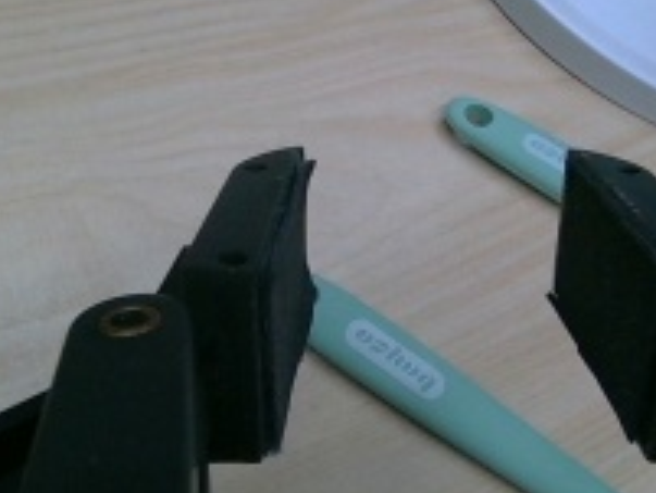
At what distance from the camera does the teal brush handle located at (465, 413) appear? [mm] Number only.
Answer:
151
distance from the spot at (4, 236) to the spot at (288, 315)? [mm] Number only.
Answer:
95
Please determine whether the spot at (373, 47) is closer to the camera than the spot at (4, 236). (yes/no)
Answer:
no
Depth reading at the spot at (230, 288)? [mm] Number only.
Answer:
78
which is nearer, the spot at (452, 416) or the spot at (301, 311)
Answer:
spot at (301, 311)
